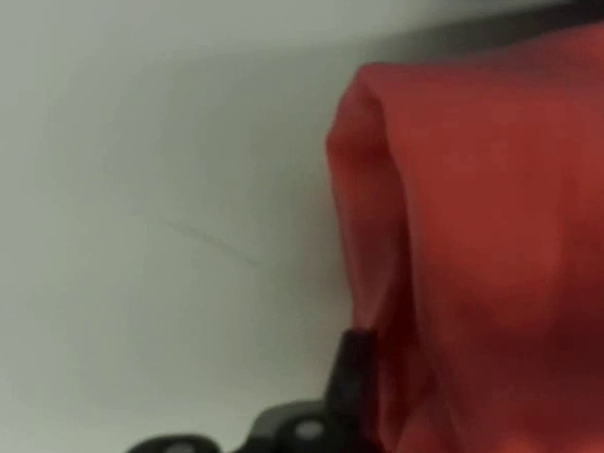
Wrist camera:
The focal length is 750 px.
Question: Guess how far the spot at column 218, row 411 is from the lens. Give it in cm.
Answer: approx. 20.9 cm

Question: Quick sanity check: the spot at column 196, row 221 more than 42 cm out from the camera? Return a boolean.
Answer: false

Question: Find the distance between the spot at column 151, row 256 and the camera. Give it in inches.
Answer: approx. 8.1 in

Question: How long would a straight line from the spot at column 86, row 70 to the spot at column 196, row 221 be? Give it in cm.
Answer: approx. 4.6 cm

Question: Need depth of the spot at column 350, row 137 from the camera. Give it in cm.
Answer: approx. 16.8 cm

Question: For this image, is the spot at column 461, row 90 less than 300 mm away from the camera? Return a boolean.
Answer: true

